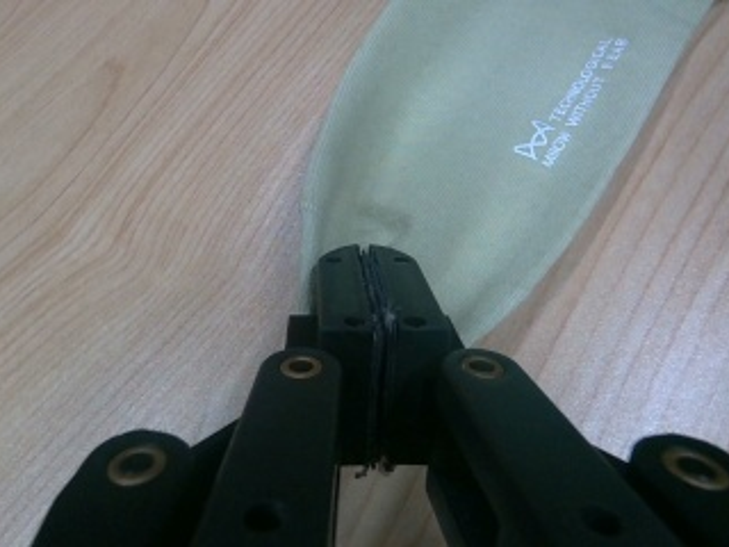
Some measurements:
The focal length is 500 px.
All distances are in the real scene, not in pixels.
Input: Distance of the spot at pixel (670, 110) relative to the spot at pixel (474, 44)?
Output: approx. 5.4 cm
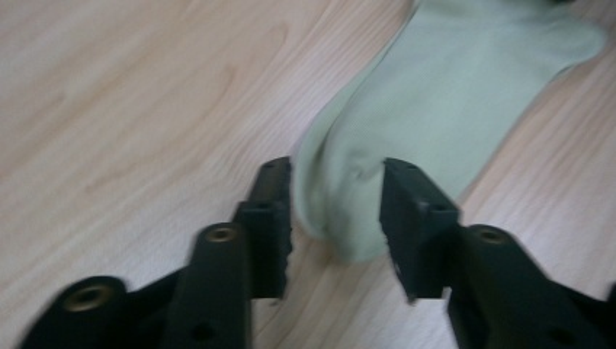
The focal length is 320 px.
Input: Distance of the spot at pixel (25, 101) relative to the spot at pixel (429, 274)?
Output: approx. 22.3 cm
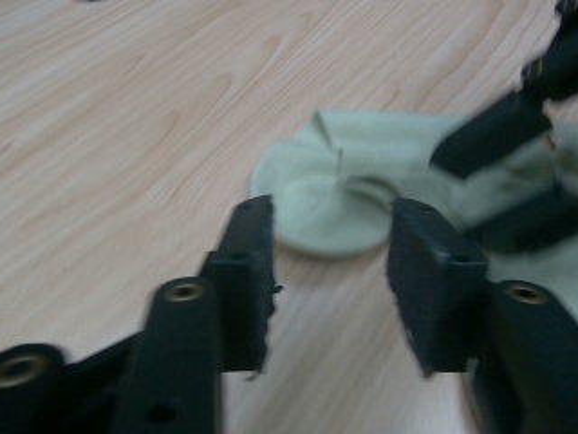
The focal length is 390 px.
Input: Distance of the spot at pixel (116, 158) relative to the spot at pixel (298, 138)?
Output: approx. 10.0 cm
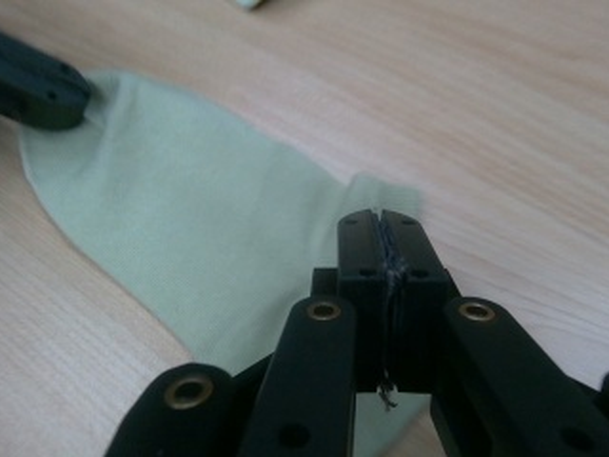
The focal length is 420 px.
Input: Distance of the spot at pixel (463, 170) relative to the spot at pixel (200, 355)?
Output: approx. 11.6 cm
